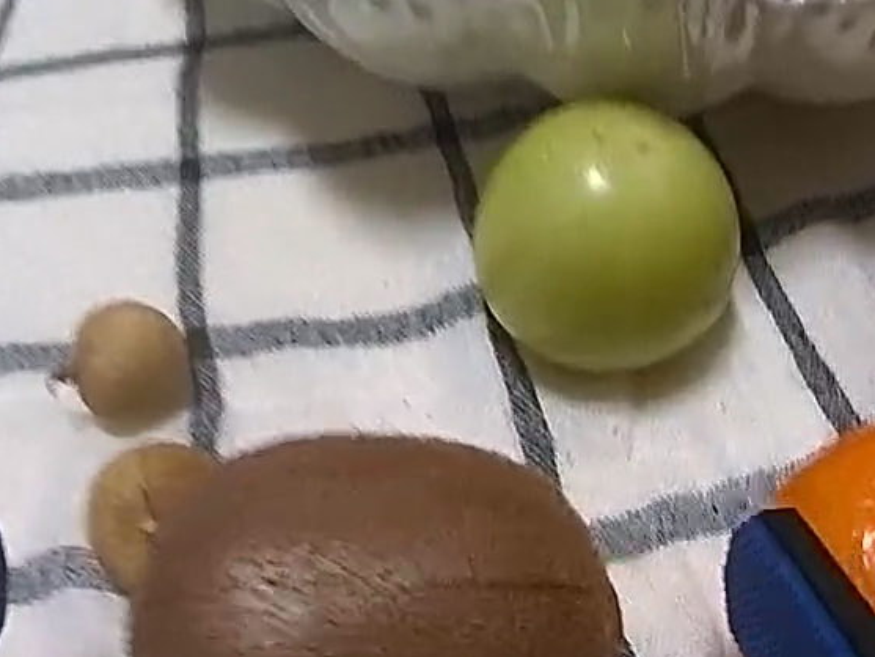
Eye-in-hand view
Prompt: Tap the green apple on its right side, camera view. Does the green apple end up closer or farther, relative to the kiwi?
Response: closer

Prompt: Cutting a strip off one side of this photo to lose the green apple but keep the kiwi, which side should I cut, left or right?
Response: right

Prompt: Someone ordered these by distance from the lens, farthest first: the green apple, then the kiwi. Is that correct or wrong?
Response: correct

